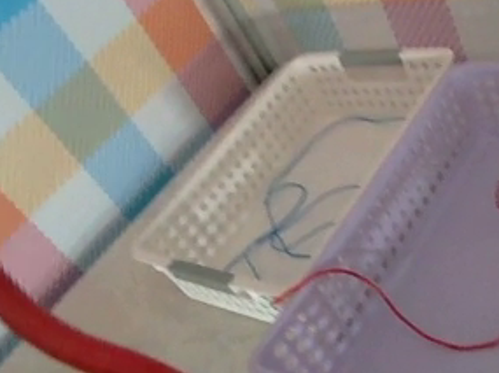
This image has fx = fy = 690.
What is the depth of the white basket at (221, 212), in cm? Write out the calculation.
Actual size ≈ 29.7 cm
Edge pixels: (192, 297), (363, 55)
Size in pixels = √((363 - 192)² + (297 - 55)²) = 296 px
Depth = focal length × actual size / size in pixels = 690 × 29.7 / 296 = 69.2 cm
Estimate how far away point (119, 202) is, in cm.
87.1
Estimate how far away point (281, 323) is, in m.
0.481
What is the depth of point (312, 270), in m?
0.506
